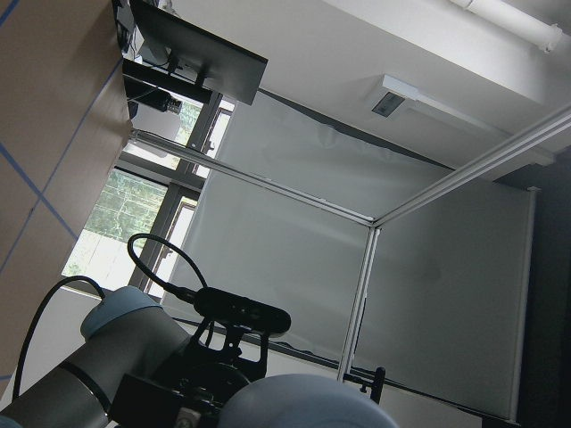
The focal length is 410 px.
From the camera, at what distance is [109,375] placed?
0.454 m

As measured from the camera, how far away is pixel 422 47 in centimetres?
237.2

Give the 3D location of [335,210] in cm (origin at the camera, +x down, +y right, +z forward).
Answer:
(-1.8, 18.3, 153.3)

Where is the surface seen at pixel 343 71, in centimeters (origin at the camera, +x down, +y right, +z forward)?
(-95.1, 38.5, 273.3)

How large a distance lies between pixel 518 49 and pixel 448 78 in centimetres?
51.9

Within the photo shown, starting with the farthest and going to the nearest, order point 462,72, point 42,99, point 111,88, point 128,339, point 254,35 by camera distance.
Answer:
point 254,35, point 462,72, point 111,88, point 42,99, point 128,339

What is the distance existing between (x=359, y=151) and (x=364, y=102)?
446 millimetres

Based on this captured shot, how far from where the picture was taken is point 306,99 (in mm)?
3155

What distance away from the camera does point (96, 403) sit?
0.437 metres

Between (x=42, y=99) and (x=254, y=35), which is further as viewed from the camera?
(x=254, y=35)

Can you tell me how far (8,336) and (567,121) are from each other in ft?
4.354

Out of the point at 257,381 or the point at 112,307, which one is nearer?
the point at 257,381

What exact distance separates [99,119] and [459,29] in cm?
227.0

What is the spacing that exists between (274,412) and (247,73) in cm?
91.6

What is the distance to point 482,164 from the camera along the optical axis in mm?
1041

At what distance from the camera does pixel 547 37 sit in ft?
8.473

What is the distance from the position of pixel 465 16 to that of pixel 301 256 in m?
1.852

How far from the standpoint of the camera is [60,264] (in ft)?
3.853

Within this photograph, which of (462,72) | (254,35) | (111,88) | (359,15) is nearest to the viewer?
(111,88)

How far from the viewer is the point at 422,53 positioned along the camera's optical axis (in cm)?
241.5

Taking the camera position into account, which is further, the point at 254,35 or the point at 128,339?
the point at 254,35

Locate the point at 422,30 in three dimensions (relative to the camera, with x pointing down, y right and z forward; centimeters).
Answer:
(-107.5, 79.5, 240.1)

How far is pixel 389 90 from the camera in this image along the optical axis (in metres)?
2.679
